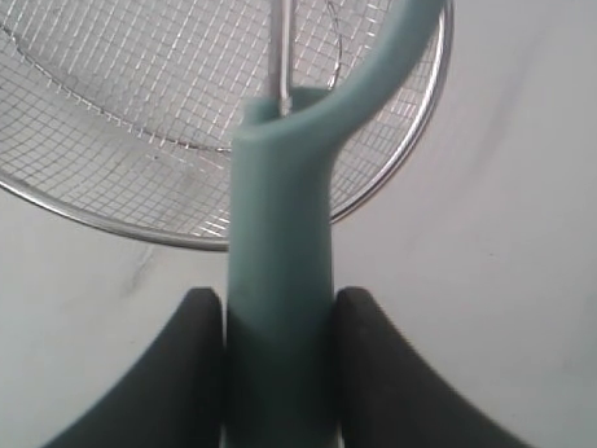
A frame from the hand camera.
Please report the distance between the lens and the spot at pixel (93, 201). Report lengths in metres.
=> Around 0.343 m.
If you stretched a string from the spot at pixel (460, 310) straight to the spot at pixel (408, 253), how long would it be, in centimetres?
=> About 3.8 cm.
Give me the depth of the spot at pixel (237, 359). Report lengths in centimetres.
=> The spot at pixel (237, 359) sits about 10.9 cm away.
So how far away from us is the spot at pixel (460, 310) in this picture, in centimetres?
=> That's 32.9 cm.
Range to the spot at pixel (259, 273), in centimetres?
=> The camera is 10.6 cm from the spot at pixel (259, 273).
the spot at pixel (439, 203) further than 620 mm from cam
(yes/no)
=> no
